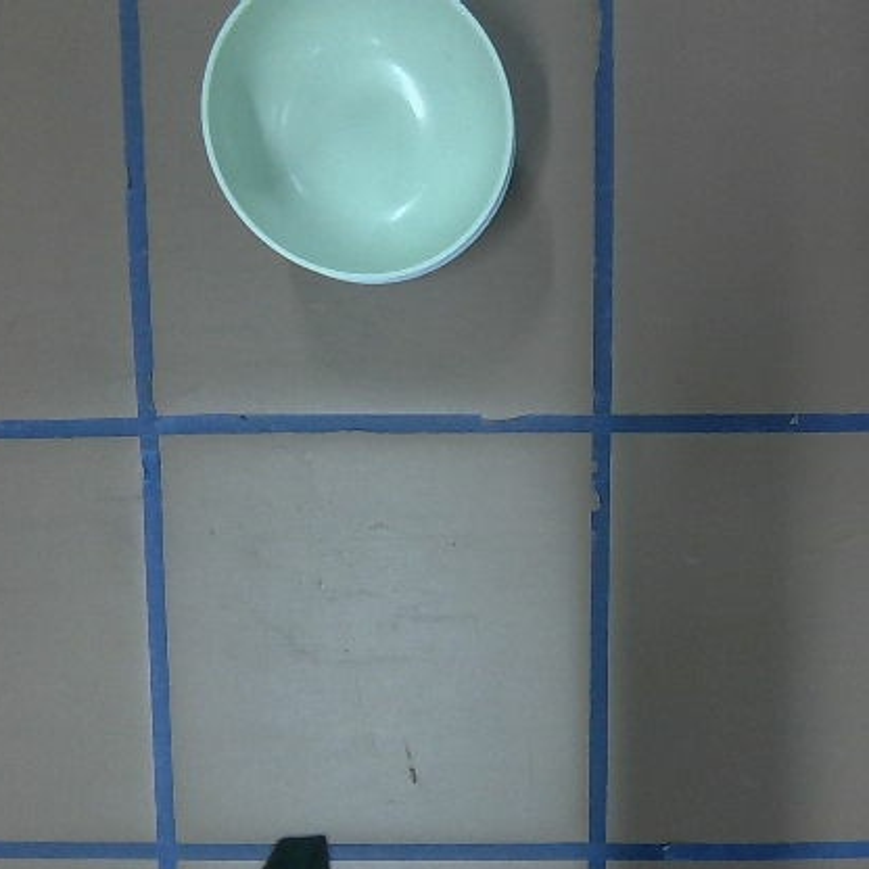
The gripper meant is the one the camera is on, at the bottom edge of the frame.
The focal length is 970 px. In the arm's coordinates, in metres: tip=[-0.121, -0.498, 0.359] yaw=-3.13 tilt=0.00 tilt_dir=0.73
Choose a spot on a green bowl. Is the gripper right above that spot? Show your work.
Green bowl: at (356, 115)
Going straight down, the gripper lands at: (570, 537)
Gap right in the image ≈ -0.108 m
Gap up in the image ≈ 0.216 m
Image right, in the arm's axes = (cos(yaw), sin(yaw)) = (cos(-3.13), sin(-3.13)) = (-1.000, -0.012)
Image up, in the arm's axes = (-sin(yaw), cos(yaw)) = (0.012, -1.000)
Move = gap right × image right + gap up × image up = -0.108 × (-1.000, -0.012) + 0.216 × (0.012, -1.000) = (0.111, -0.215) m
Target = tip + move = (-0.121, -0.498) + (0.111, -0.215) = (-0.010, -0.713) m
Length of the move = √(0.111² + (-0.215)²) = 0.242 m
Lined up (within 0.02 m)? 0.242 ≥ 0.02, so no
